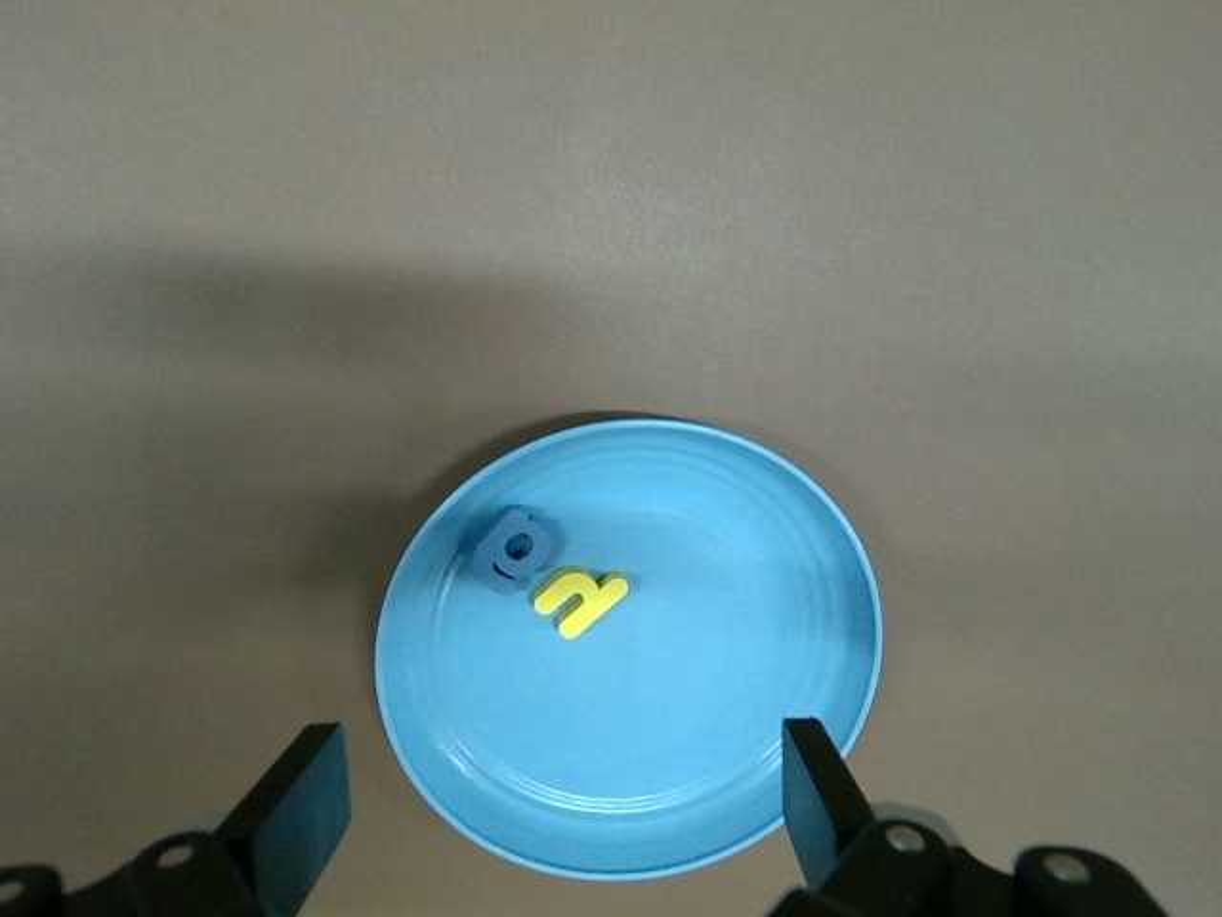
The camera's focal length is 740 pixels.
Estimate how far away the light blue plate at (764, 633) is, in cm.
29.2
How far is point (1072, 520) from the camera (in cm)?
31.7
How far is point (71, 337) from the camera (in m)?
0.257
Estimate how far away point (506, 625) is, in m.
0.295
